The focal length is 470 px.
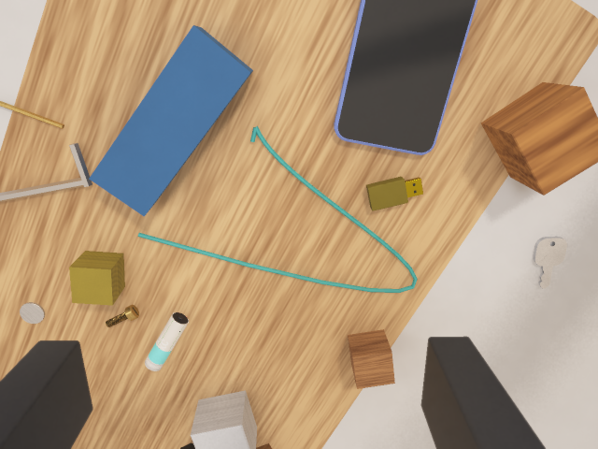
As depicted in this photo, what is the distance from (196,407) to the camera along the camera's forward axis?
15.80 inches

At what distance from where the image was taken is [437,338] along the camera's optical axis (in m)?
0.107

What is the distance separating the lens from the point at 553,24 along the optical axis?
1.000 ft

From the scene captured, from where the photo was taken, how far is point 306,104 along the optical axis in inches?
12.46

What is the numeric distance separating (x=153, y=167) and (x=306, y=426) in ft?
0.862

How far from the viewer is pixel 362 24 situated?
0.960 ft

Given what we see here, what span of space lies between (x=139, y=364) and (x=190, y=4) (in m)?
0.276

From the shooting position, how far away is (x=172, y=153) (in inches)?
11.60

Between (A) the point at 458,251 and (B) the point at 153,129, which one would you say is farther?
(A) the point at 458,251

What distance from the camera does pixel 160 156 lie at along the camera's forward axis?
0.295 metres

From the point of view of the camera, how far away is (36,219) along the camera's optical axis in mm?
338

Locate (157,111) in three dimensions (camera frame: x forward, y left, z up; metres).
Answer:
(0.285, 0.087, 0.069)

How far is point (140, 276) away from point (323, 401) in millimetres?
189

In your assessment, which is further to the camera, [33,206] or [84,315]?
[84,315]

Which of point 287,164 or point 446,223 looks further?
point 446,223

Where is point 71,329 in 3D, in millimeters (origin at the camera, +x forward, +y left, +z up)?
(370, 181, -83)

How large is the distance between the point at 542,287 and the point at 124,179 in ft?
1.059
